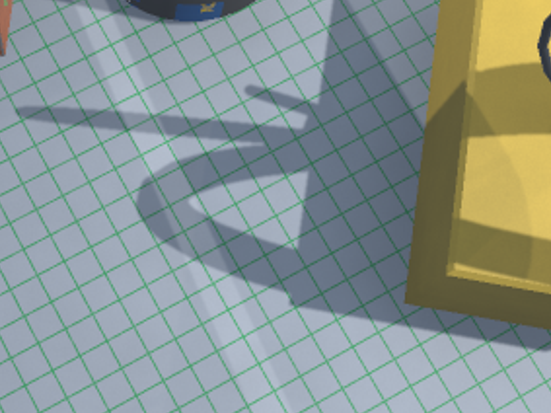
Can you tell if the spot at pixel (534,267) is more than 300 millimetres away from the camera?
=> yes
Give me the depth of the spot at pixel (407,297). In mm, please. Just the number.
=> 485
How far is the spot at pixel (304,265) from me, looking through this camera in mm? Just the number.
=> 490
quick q: the spot at pixel (207,349) under 810 millimetres from the cam?
=> yes
I'd like the distance from the camera to the spot at pixel (236,131). In mm, please. Just the number.
=> 499
From the camera, how far is the spot at pixel (487,145) in mm? Just the number.
=> 443
